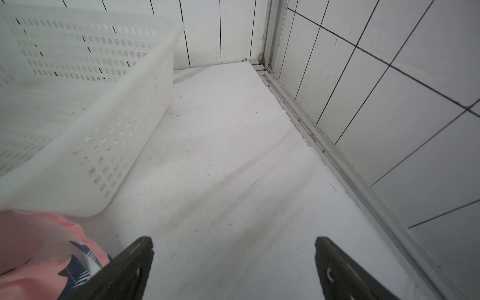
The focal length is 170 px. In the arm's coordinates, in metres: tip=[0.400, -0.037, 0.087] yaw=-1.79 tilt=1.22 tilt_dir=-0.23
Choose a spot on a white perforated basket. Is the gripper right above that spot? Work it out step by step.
White perforated basket: pixel (87, 64)
Where the gripper would land: (233, 272)
Offset right in the picture ≈ -0.262 m
Offset up in the picture ≈ 0.275 m
Picture right, in the arm's axes = (cos(yaw), sin(yaw)) = (cos(-1.79), sin(-1.79)) = (-0.217, -0.976)
Picture up, in the arm's axes = (-sin(yaw), cos(yaw)) = (0.976, -0.217)
Move = offset right * picture right + offset up * picture up = -0.262 * (-0.217, -0.976) + 0.275 * (0.976, -0.217) = (0.325, 0.196) m
New position = tip + move = (0.400, -0.037) + (0.325, 0.196) = (0.725, 0.159) m
Length of the move = sqrt(0.325^2 + 0.196^2) = 0.380 m
Lined up (within 0.02 m)? 0.380 >= 0.02, so no
